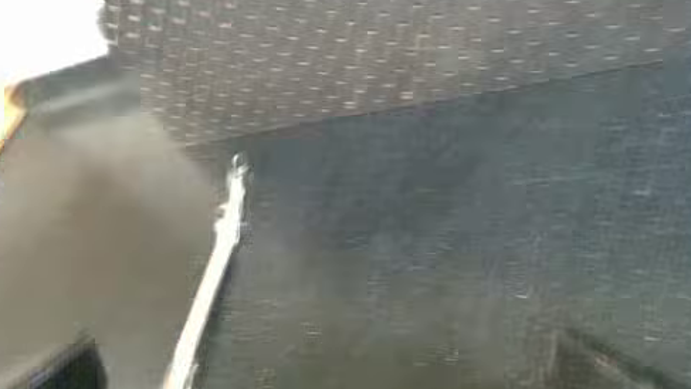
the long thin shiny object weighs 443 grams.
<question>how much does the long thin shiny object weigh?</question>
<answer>443 grams</answer>
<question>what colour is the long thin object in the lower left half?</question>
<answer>white or silvery</answer>
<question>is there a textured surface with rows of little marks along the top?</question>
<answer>yes, there is</answer>
<question>How much distance separates the camera from the spot near (206, 297)?</question>
<answer>344 mm</answer>
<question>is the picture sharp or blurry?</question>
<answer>pretty blurry</answer>
<question>Which one is closer to the lens, the spot at pixel (197, 29) or the spot at pixel (432, 348), in this image?</question>
<answer>the spot at pixel (432, 348)</answer>
